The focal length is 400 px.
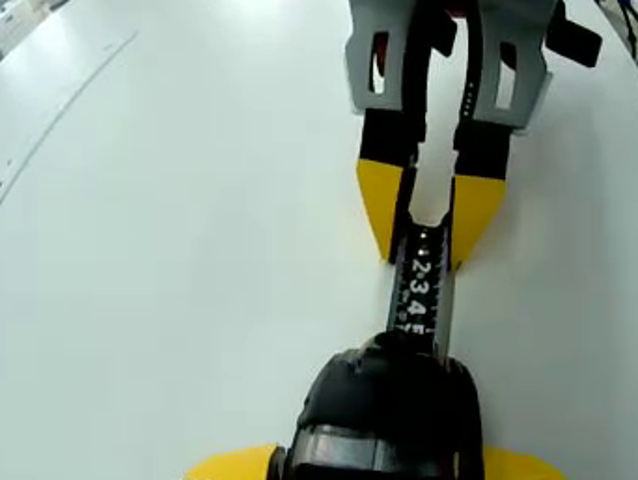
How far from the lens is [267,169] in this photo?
0.808 ft

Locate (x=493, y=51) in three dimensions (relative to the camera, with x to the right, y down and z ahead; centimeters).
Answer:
(6.7, -7.8, 13.6)

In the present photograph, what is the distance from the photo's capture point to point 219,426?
0.16 meters

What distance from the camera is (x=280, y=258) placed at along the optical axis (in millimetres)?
208

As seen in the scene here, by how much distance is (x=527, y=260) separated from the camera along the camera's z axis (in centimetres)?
18.3

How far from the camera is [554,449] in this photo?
0.434 ft

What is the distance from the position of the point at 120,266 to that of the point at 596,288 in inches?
10.83

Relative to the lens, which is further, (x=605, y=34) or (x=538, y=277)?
(x=605, y=34)

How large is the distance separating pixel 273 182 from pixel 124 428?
164 millimetres

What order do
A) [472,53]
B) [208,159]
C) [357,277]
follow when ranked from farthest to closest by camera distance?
[208,159] > [357,277] > [472,53]

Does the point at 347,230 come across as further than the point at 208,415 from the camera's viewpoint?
Yes

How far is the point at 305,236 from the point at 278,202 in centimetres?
3.0

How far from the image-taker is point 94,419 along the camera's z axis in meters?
0.17

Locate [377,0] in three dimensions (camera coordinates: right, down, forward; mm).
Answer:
(20, -101, 143)

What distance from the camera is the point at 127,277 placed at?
0.22 metres

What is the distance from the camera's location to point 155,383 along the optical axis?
7.12 inches

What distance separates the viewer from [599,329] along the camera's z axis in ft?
0.51

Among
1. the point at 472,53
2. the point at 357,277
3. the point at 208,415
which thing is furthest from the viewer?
the point at 357,277

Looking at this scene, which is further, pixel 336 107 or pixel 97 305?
pixel 336 107

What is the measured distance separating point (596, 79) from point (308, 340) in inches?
12.40

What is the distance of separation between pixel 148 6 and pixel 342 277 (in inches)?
23.16

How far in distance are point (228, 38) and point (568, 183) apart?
1.134 ft

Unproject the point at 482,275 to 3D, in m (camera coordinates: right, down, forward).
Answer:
(0.081, 0.017, 0.184)
